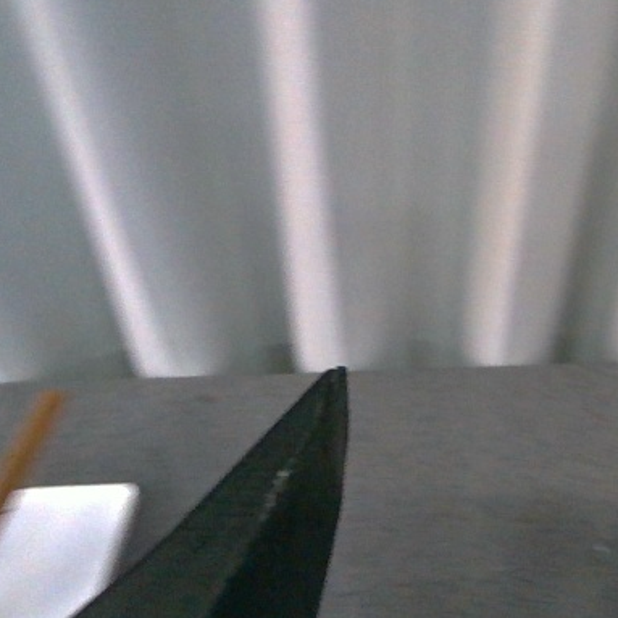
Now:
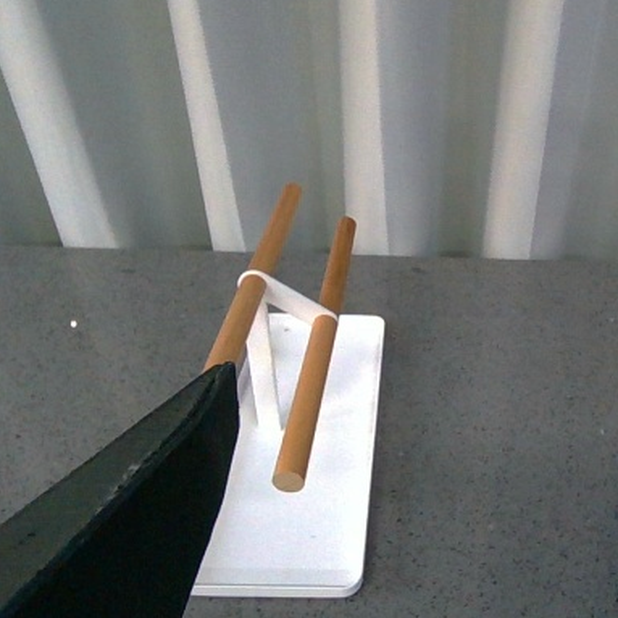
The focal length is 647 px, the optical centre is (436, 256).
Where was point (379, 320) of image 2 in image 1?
[126, 488]
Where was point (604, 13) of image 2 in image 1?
[389, 116]
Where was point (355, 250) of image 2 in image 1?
[135, 375]
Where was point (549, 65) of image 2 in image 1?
[324, 179]
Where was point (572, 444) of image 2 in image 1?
out of view
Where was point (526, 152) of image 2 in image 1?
[315, 273]
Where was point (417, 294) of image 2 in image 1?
[188, 444]
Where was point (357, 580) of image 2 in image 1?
out of view
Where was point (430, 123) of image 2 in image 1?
[195, 240]
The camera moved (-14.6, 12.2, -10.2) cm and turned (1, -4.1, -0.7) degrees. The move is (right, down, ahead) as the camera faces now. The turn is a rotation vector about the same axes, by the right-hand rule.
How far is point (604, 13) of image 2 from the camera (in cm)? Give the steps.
In image 1: (389, 116)
Lens distortion: small
Corrected for the turn = (389, 116) rotated by (-1, 4.1, 0.7) degrees = (437, 128)
Parallax in x = 437 − 604 = -167 px
Pixels from centre = 437 − 436 = 1 px
Depth = (focal length × move right − pixels from centre × move ahead) / parallax = (647 × (-14.6) − 1 × (-10.2)) / (-167) = (-9446.2 − (-10.2)) / (-167) = -9436 / (-167) = 56.5 cm
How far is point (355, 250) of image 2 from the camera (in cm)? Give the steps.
In image 1: (135, 375)
Lens distortion: small
Corrected for the turn = (135, 375) rotated by (-1, 4.1, 0.7) degrees = (187, 380)
Parallax in x = 187 − 355 = -168 px
Pixels from centre = 187 − 436 = -249 px
Depth = (focal length × move right − pixels from centre × move ahead) / parallax = (647 × (-14.6) − (-249) × (-10.2)) / (-168) = (-9446.2 − 2539.8) / (-168) = -11986 / (-168) = 71.3 cm
